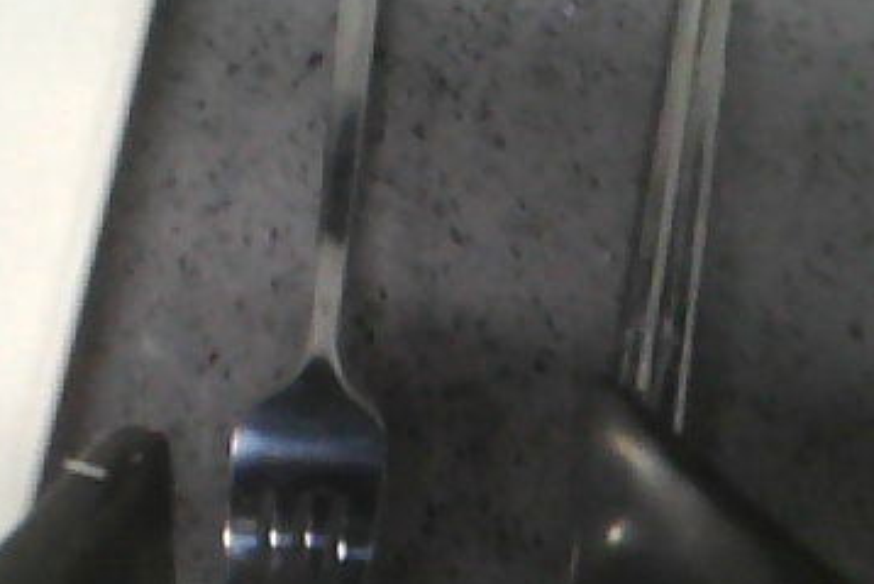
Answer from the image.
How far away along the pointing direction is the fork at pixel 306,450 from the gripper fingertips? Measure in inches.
2.7 in
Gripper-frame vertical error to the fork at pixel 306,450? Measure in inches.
Down by 1.5 in
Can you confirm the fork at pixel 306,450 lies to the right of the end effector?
No
